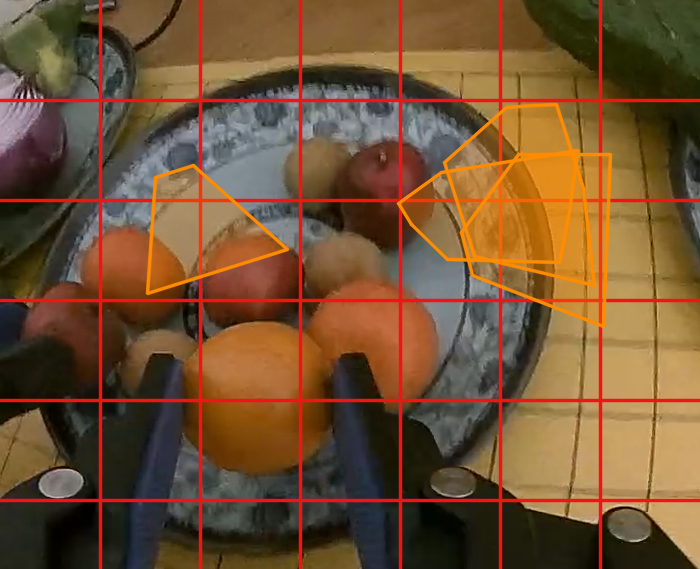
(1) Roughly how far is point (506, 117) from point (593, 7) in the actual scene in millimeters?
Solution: 59 millimeters
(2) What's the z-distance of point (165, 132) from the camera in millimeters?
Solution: 227 millimeters
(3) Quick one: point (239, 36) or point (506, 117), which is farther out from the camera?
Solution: point (239, 36)
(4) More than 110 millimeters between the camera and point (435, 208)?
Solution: yes
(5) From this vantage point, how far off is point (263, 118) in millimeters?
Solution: 229 millimeters
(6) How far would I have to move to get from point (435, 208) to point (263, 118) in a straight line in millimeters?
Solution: 82 millimeters
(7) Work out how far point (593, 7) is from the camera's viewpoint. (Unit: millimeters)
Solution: 168 millimeters
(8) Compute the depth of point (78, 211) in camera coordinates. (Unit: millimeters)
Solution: 215 millimeters
